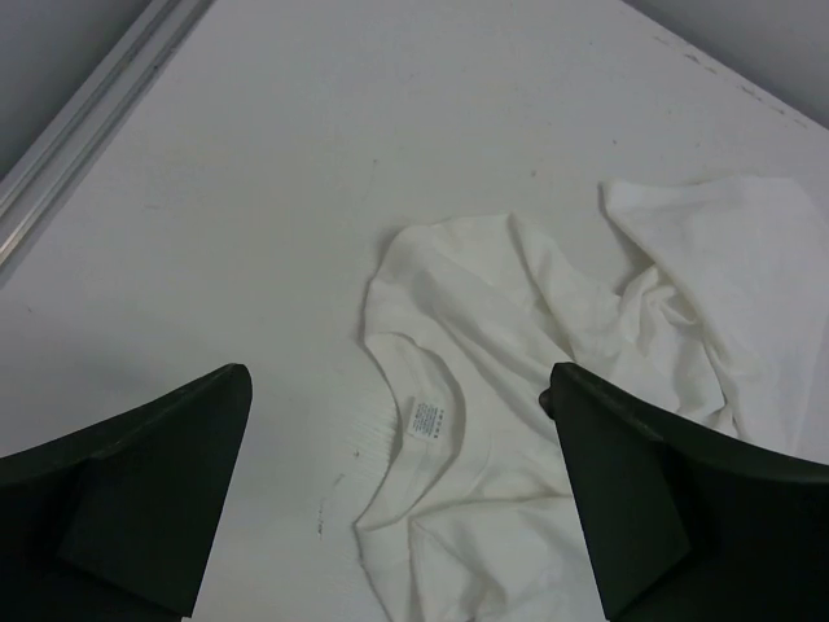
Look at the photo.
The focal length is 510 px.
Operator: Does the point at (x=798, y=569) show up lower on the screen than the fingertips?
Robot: Yes.
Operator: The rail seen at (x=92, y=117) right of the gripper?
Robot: No
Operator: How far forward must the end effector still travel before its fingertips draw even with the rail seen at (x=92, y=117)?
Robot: 28.0 centimeters in the pointing direction.
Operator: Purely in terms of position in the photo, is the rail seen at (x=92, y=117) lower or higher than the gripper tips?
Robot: In the photo, the rail seen at (x=92, y=117) appears higher than the gripper tips.
